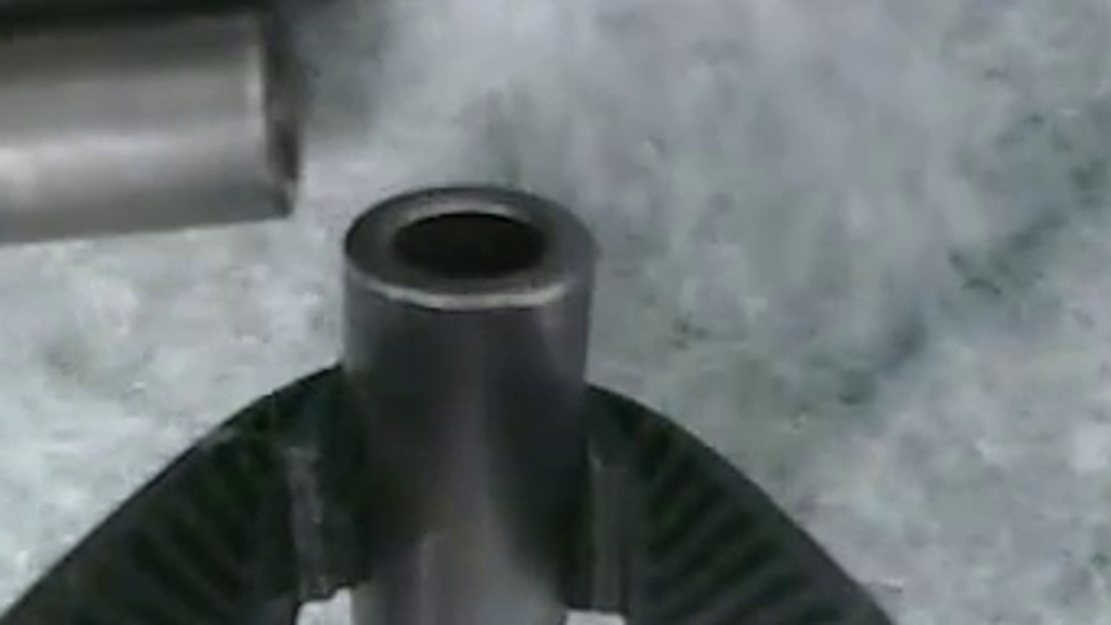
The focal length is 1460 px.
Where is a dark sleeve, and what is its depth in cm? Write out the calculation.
Location: (471, 322)
Opposite edges: (369, 428), (586, 433)
Apparent size = sqrt((586 - 369)^2 + (433 - 428)^2) = 217 px
True size ≈ 1.6 cm
Distance = focal length * true size / apparent size = 1460 * 1.6 / 217 = 10.8 cm
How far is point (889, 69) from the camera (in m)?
0.122
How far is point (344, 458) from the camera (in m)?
0.111
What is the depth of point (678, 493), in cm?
10.9
